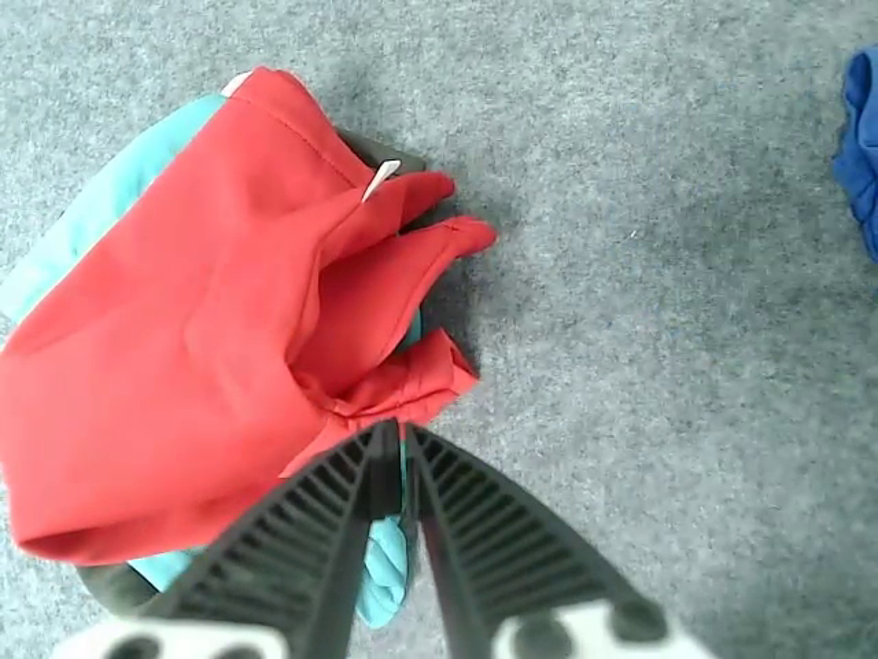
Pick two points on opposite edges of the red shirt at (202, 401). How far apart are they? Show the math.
Physical span: about 17.8 cm
Edges: (57, 559), (412, 173)
Span in the image = sqrt((412 - 57)^2 + (559 - 173)^2) = 524 px
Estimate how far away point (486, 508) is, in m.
0.102
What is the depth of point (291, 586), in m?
0.084
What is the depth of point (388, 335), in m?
0.201
